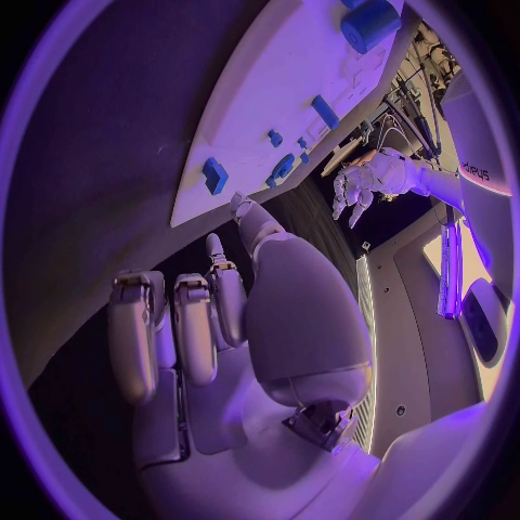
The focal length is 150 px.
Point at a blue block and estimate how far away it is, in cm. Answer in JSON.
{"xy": [216, 176], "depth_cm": 13.2}
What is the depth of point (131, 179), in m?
0.082
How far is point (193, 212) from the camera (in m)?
0.203
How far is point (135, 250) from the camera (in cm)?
15.2
